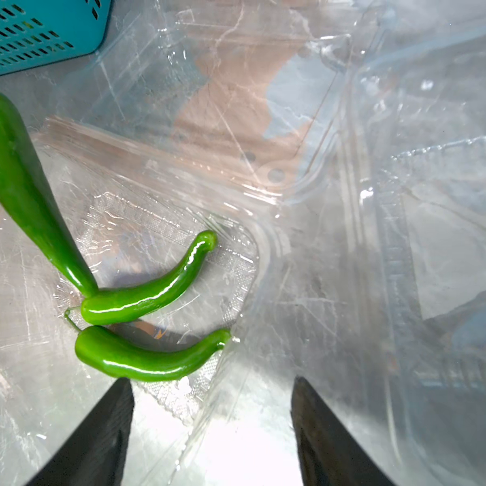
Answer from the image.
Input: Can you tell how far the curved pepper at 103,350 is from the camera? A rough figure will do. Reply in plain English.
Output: The curved pepper at 103,350 has a depth from the camera of 7 inches.
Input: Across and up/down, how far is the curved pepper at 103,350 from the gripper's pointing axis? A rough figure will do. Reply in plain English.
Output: To center the curved pepper at 103,350 on the tool axis, the gripper moves 3 inches left and 2 inches down.
